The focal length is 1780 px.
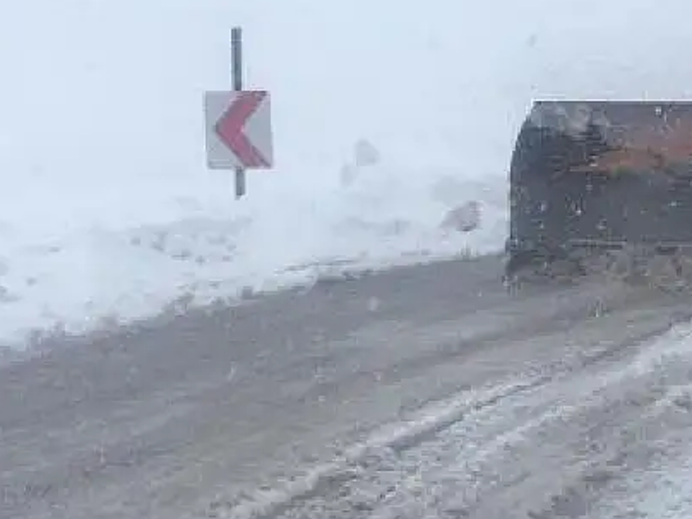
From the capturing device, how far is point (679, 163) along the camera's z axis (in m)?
10.5

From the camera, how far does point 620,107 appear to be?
10.8m

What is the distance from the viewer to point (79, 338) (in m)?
9.28

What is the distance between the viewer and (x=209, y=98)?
1306cm

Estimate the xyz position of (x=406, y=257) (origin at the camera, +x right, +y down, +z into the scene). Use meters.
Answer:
(0.40, -0.01, 11.73)

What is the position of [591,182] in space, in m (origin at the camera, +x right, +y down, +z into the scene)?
(1.48, -0.47, 10.66)

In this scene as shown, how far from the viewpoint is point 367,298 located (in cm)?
1016

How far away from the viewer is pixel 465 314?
9.52 meters

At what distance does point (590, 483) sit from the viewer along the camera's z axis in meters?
6.12

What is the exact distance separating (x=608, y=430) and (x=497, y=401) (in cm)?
68

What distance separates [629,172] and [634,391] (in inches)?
136

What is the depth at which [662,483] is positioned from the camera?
19.8 feet

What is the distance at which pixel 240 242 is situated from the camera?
39.8ft

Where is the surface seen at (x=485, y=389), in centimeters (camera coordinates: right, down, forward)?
(60, 56, 759)

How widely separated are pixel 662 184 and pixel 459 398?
357cm
